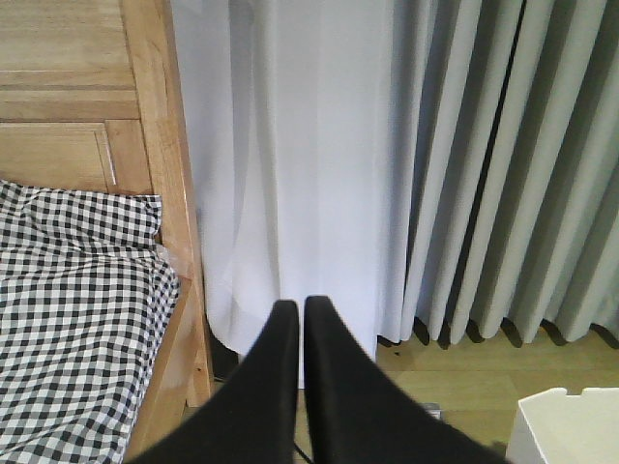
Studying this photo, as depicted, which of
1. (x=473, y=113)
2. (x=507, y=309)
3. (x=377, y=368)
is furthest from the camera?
(x=507, y=309)

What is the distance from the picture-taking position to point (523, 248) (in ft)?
4.071

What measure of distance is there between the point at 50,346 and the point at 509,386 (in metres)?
1.123

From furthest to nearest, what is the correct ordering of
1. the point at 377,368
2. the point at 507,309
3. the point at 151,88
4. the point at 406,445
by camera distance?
the point at 507,309, the point at 151,88, the point at 377,368, the point at 406,445

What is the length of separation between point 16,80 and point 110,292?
40.3cm

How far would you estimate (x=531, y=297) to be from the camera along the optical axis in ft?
4.353

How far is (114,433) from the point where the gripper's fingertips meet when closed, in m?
0.576

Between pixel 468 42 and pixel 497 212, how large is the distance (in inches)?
19.06

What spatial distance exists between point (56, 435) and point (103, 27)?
593 millimetres

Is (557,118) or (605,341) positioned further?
(605,341)

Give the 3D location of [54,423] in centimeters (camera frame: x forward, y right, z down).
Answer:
(56.7, -28.8, 25.0)

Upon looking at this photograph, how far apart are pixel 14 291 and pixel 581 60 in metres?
1.134

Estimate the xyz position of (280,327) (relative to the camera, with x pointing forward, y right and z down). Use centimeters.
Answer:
(10.2, -0.4, 2.5)

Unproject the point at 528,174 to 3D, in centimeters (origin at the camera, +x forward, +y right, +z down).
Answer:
(112.8, 53.5, -8.8)

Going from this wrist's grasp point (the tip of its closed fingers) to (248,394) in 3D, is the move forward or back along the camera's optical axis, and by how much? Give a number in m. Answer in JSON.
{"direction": "back", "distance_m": 0.044}

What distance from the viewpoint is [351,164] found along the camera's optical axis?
0.947 m

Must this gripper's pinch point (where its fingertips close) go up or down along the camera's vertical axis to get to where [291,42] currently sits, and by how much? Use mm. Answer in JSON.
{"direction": "up", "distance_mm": 329}

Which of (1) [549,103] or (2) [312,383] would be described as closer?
(2) [312,383]

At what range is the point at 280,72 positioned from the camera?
0.867 metres

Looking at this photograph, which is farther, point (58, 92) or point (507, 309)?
point (507, 309)

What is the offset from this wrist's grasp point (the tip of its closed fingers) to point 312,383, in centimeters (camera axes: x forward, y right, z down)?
(-3.3, 0.2, 0.1)

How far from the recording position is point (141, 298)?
762mm

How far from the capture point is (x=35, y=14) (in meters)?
0.778

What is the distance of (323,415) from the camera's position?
0.236 feet

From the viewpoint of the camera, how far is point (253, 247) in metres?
1.067

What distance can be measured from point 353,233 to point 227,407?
0.960m

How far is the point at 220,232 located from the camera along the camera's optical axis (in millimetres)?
1057
